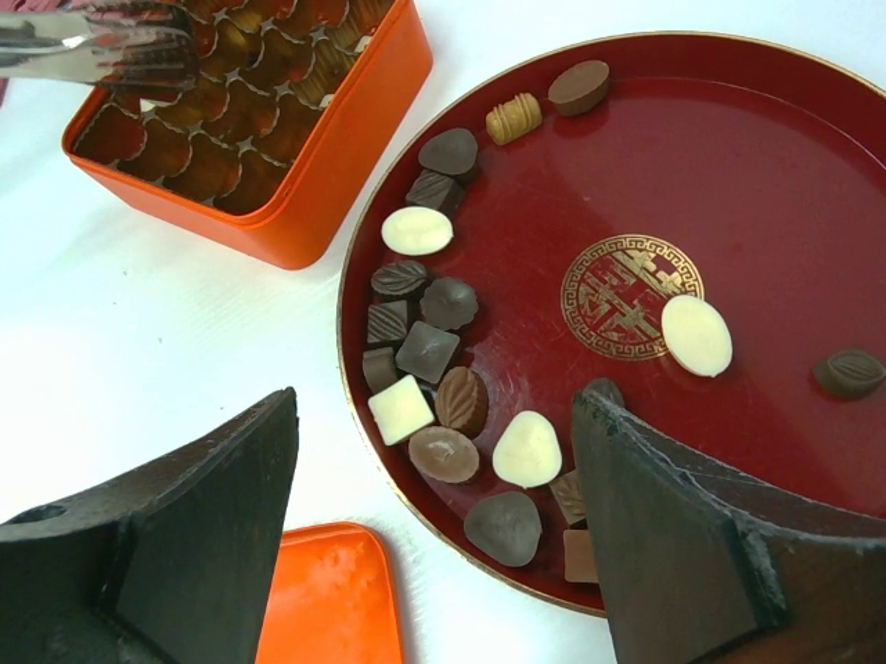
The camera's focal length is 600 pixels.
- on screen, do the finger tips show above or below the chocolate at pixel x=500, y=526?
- Above
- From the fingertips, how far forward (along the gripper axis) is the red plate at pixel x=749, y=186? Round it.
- 0.17m
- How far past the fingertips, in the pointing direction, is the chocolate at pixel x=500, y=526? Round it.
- 0.02m
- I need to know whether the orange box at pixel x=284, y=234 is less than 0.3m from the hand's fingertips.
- Yep
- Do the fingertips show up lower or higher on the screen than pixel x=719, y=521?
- Higher
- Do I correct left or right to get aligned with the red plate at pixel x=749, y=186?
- Right
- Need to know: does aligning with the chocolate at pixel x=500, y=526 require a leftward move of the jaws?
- Nope
